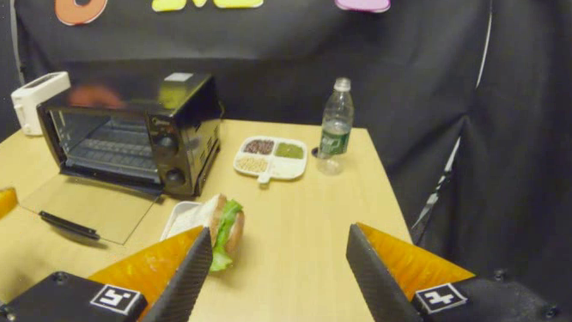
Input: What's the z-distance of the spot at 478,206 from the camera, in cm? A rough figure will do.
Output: 69 cm
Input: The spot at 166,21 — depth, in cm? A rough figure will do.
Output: 67 cm
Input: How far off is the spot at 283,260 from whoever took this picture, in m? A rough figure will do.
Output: 0.40 m
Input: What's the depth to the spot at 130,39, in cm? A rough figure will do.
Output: 69 cm
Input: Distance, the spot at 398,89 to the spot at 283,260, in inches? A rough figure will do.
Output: 25 in
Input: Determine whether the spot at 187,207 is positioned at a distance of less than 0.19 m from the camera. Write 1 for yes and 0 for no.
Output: 0
